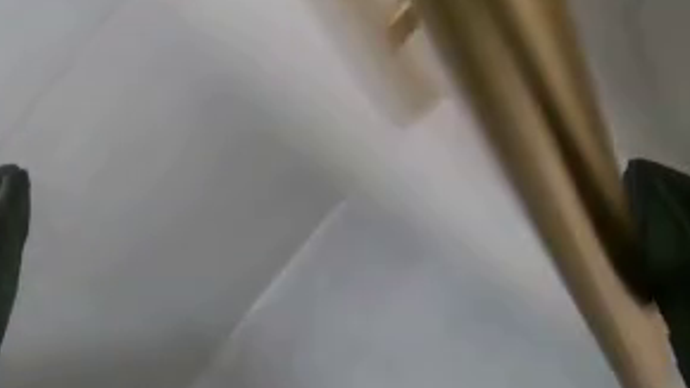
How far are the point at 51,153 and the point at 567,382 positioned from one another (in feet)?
1.645

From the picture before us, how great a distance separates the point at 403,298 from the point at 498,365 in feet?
0.410

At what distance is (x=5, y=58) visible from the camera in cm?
56.6

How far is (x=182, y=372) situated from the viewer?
0.883 metres

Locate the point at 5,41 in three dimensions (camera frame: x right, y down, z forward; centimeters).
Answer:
(-25.3, -11.4, 56.0)

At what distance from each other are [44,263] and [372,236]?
0.363 metres

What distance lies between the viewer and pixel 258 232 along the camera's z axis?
0.839 metres

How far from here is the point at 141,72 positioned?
64.8cm

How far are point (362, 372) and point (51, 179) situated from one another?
378 mm

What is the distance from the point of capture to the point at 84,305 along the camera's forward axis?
74.2 centimetres

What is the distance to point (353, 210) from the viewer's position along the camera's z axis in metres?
0.908

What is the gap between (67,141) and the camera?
0.637 meters

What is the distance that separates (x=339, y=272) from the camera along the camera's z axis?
88.5 cm

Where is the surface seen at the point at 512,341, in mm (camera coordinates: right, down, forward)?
(158, 142, 769)

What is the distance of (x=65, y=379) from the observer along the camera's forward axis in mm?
775

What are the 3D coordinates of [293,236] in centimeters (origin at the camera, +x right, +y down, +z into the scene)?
(-6.1, 4.8, 88.0)
